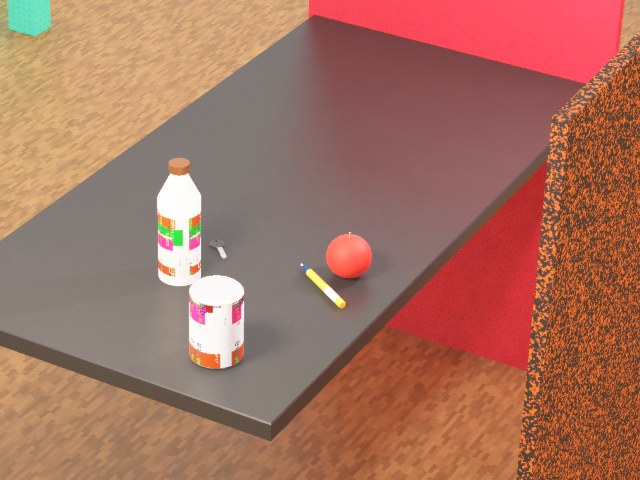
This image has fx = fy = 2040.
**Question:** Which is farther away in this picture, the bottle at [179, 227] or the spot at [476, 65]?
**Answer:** the spot at [476, 65]

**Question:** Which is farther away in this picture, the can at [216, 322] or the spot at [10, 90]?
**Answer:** the spot at [10, 90]

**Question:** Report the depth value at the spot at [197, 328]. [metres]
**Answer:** ~2.8 m

